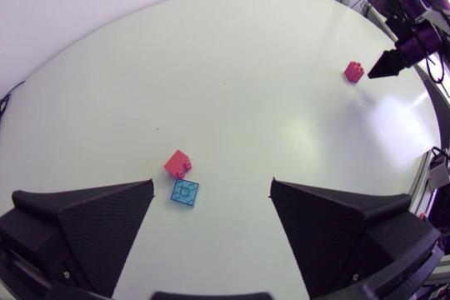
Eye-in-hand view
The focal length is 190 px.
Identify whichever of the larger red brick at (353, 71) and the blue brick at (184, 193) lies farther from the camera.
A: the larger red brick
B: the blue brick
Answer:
A
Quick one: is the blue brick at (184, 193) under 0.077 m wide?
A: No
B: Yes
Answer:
B
